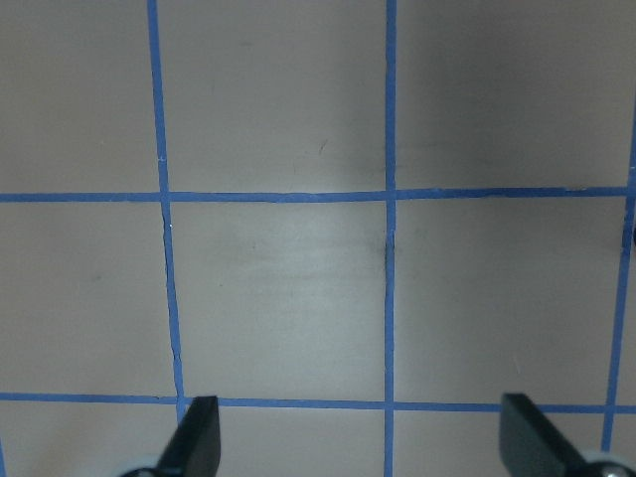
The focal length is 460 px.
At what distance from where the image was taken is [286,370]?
1.708ft

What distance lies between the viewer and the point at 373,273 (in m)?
0.494

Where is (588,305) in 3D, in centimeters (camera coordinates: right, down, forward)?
(28.1, 7.2, 48.4)

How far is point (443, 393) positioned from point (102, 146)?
1.505ft

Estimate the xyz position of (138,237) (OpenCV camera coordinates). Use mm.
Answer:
(-202, -1, 505)

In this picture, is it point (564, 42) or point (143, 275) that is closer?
point (564, 42)

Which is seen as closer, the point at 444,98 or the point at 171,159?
the point at 444,98

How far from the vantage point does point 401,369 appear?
51.1 cm

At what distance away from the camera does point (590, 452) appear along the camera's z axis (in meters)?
0.513

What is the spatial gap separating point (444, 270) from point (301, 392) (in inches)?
8.33

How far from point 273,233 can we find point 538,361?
0.319 m

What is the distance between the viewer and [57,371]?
1.775 feet

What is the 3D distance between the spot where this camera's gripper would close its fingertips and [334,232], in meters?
0.335

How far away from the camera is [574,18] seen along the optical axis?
437 mm

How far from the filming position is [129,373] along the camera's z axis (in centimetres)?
53.5

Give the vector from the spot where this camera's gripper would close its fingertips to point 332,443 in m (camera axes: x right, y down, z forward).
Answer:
(0.000, 0.181, 0.373)

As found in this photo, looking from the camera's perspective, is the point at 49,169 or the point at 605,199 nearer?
the point at 605,199

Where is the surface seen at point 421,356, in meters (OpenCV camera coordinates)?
(0.110, 0.131, 0.507)

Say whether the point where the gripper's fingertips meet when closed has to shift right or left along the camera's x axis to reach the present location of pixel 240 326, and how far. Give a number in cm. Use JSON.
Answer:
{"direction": "left", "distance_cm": 10.3}

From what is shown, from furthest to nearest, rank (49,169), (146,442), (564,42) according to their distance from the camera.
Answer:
(146,442) → (49,169) → (564,42)

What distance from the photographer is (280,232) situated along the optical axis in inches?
19.42

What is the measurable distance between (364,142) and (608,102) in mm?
241

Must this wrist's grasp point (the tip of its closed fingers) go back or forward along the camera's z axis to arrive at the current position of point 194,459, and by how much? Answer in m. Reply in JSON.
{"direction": "back", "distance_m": 0.043}

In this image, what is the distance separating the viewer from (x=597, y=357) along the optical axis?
493 mm

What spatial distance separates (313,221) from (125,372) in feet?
0.933

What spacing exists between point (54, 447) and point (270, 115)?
1.574 feet

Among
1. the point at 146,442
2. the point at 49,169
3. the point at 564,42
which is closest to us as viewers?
the point at 564,42
